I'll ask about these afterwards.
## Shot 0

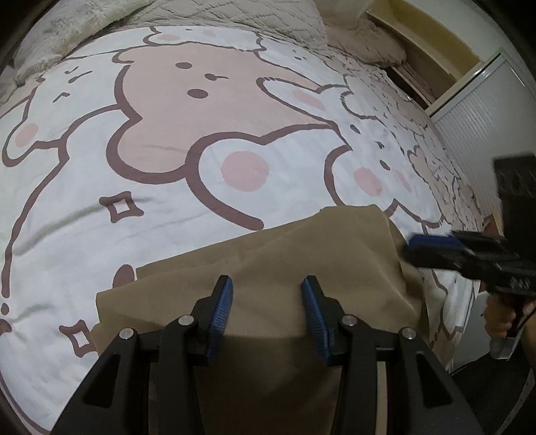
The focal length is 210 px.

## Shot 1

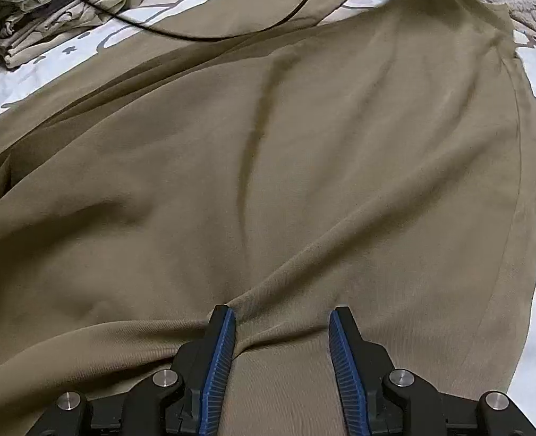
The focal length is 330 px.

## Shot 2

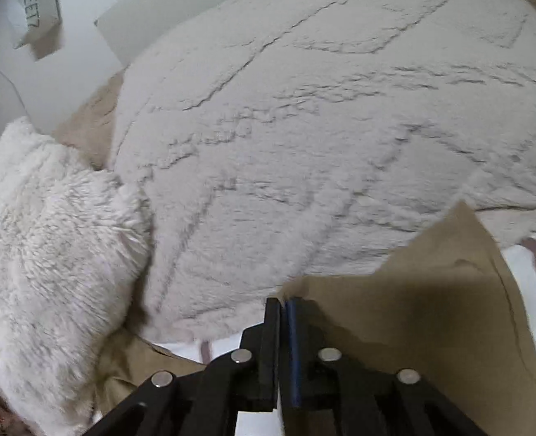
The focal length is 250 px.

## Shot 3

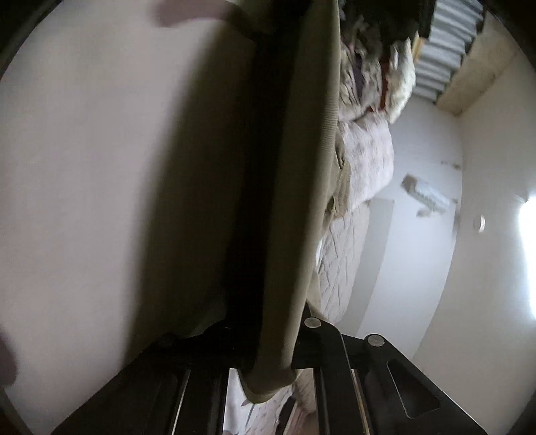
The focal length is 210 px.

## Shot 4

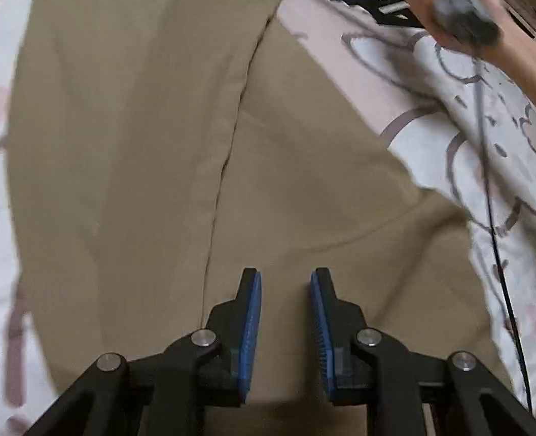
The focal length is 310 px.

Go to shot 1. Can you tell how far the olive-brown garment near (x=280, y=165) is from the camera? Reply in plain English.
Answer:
The olive-brown garment near (x=280, y=165) sits 15.7 cm from the camera.
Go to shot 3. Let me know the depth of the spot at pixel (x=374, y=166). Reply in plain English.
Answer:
The distance from the camera to the spot at pixel (x=374, y=166) is 72.9 cm.
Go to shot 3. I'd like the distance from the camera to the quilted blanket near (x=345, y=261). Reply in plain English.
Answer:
Seen from the camera, the quilted blanket near (x=345, y=261) lies at a depth of 87.9 cm.
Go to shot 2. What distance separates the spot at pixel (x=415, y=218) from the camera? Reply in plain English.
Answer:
The camera is separated from the spot at pixel (x=415, y=218) by 16.7 cm.
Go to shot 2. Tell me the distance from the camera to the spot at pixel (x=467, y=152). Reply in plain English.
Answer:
From the lens, the spot at pixel (x=467, y=152) is about 15.6 cm away.
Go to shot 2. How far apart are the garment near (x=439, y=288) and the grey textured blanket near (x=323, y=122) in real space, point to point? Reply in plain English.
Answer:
The 3D distance between the garment near (x=439, y=288) and the grey textured blanket near (x=323, y=122) comes to 15.2 cm.
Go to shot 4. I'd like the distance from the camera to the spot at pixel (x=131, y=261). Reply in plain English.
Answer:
From the lens, the spot at pixel (x=131, y=261) is about 13.3 cm away.
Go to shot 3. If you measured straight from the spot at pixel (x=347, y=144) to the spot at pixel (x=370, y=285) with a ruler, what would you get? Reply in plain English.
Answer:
The distance separating the spot at pixel (x=347, y=144) and the spot at pixel (x=370, y=285) is roughly 98.2 cm.
